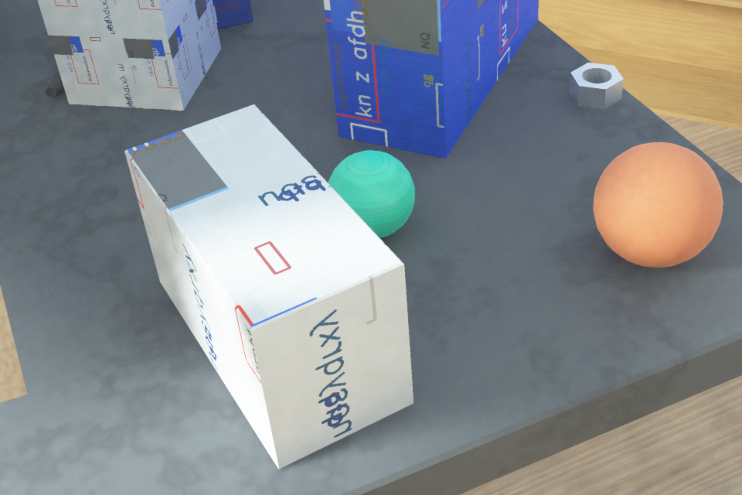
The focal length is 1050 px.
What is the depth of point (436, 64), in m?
0.527
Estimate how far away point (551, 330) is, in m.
0.461
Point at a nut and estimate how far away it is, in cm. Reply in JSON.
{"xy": [596, 86], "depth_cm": 58.2}
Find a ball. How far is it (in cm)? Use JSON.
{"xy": [376, 189], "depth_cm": 48.8}
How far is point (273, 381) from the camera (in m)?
0.383
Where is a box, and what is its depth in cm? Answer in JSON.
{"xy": [276, 281], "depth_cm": 38.1}
